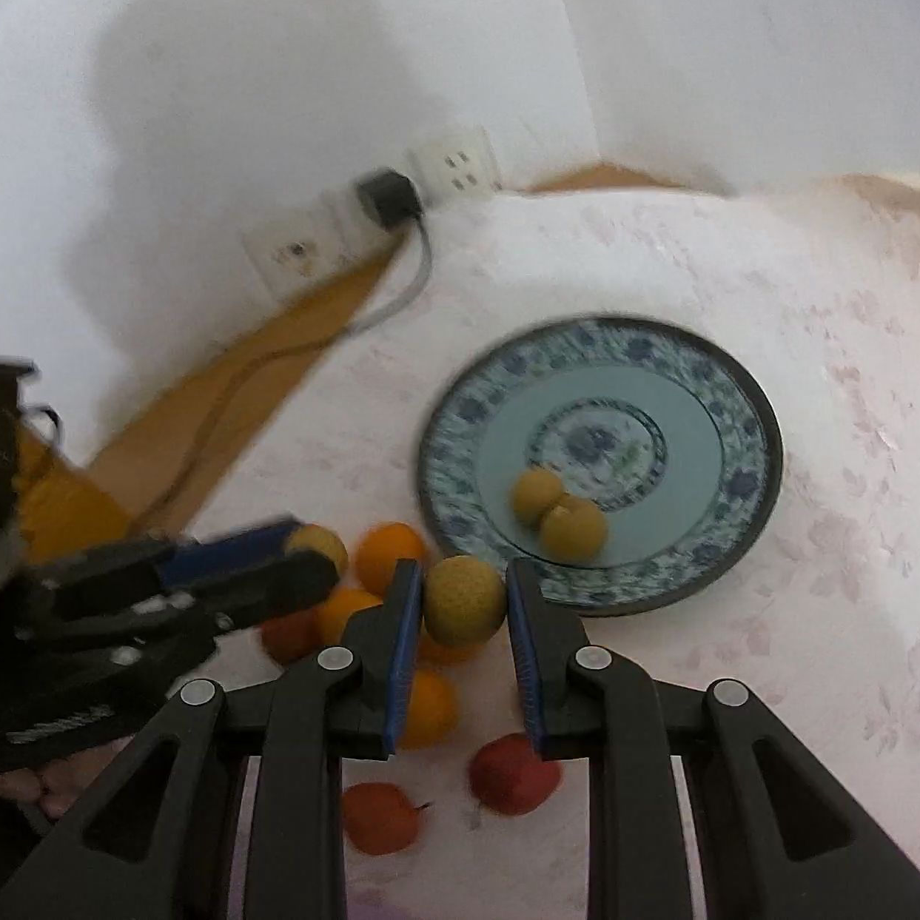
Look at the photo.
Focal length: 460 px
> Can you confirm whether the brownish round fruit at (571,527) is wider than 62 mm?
No.
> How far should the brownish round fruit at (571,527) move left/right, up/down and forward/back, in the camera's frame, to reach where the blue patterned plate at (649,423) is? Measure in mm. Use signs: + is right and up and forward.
(52, 43, 45)
